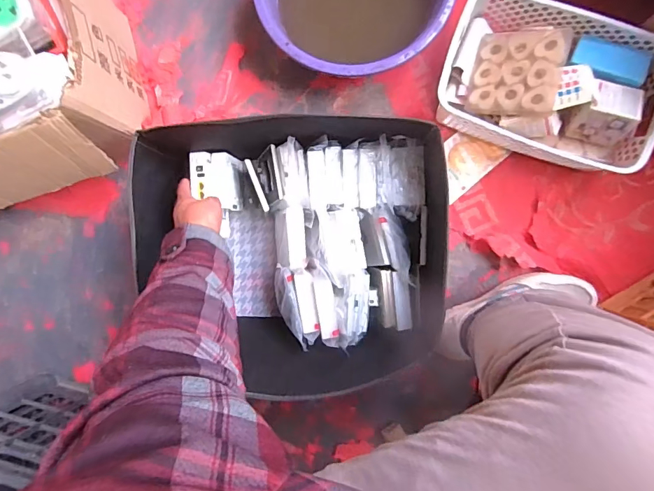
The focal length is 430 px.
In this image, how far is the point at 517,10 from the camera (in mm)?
654

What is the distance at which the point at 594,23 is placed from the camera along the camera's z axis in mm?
641

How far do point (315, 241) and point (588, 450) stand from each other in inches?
17.00

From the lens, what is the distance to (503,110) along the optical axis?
2.139ft

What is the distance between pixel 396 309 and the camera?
0.642 metres

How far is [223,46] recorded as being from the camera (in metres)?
0.737

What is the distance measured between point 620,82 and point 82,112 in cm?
74.5

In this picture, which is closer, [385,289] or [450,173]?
[385,289]

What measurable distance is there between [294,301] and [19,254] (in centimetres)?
55.0

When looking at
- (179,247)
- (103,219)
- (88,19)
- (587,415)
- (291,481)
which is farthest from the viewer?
(103,219)

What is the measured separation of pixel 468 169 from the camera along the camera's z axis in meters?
0.720

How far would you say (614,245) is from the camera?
710 millimetres

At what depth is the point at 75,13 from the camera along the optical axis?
1.808ft

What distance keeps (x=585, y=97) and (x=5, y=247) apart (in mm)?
991

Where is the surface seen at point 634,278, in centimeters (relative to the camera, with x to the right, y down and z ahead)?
(48.0, 5.0, 71.1)

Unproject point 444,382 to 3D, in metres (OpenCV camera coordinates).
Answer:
(0.181, 0.214, 0.690)

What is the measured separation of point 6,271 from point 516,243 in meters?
0.907

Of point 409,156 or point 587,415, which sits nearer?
point 587,415

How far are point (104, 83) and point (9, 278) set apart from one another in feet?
1.471

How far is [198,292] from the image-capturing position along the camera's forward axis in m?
0.410

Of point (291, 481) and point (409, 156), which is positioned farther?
point (409, 156)

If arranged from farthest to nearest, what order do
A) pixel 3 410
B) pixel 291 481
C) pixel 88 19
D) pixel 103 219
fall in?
pixel 103 219 > pixel 3 410 > pixel 88 19 > pixel 291 481

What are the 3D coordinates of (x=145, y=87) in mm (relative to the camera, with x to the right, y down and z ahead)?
(-321, -278, 735)
